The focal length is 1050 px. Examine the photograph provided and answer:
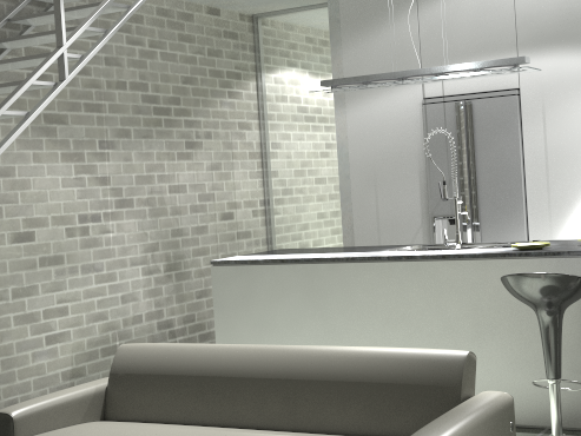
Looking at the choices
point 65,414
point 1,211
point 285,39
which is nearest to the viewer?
point 65,414

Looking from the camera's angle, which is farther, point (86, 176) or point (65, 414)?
point (86, 176)

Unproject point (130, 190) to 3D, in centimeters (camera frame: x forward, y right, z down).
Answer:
(782, -120, -21)

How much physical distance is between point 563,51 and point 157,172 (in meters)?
3.18

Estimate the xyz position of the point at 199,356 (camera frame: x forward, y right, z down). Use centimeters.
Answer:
(481, -42, 64)

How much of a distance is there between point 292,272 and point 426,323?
36.1 inches

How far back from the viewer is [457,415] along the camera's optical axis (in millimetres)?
3827

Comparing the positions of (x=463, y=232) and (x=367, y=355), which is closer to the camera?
(x=367, y=355)

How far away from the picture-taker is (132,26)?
7928mm

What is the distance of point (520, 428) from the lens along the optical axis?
580 centimetres

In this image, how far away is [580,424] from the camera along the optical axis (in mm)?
5623

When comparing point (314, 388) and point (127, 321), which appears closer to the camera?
point (314, 388)

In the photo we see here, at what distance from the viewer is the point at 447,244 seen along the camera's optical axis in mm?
6276

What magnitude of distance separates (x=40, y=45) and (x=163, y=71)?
1370mm

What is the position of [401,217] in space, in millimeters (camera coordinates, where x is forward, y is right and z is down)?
(8134, 864, -5)

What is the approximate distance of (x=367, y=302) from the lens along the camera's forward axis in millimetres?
6213

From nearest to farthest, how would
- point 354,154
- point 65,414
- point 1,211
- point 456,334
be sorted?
point 65,414 → point 456,334 → point 1,211 → point 354,154

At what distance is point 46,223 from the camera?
7.04 metres

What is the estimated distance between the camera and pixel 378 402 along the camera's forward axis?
14.1 ft

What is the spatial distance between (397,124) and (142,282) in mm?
2308

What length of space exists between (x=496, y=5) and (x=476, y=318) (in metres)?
2.82

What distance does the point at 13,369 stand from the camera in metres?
6.72

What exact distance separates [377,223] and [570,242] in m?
2.22
